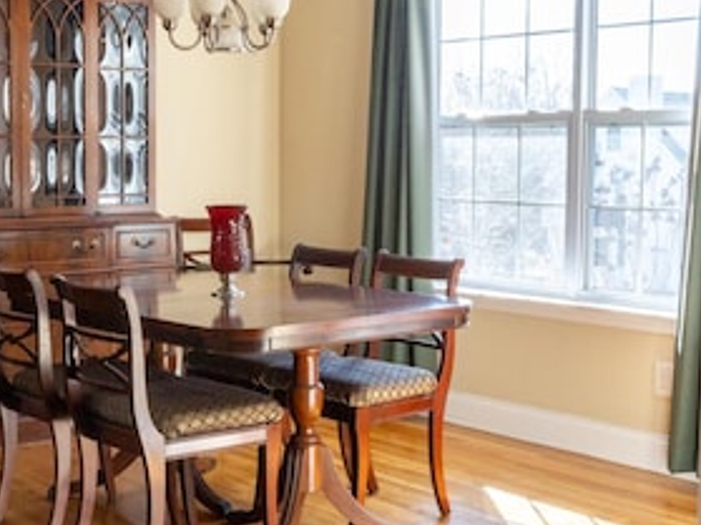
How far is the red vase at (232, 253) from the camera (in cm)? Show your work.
Edge pixels: (225, 204), (230, 301)
Actual size ≈ 30.2 cm
Size in the image = √((230 - 225)² + (301 - 204)²) = 97 px
Focal length ≈ 1230 px
Distance = focal length × actual size / size in the image = 1230 × 30.2 / 97 = 382.9 cm
